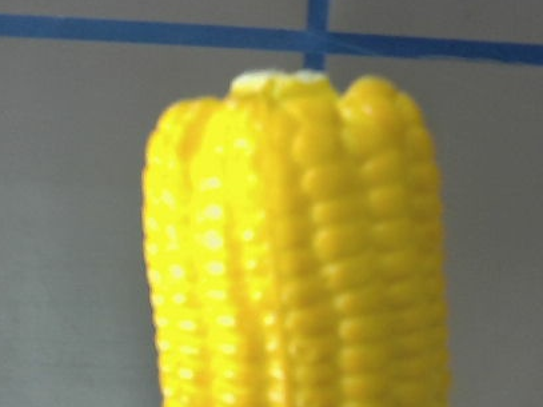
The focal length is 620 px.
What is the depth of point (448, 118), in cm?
27.8
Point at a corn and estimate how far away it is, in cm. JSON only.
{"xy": [292, 230], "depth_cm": 9.7}
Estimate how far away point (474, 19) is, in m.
0.272
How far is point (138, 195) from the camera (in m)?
0.278
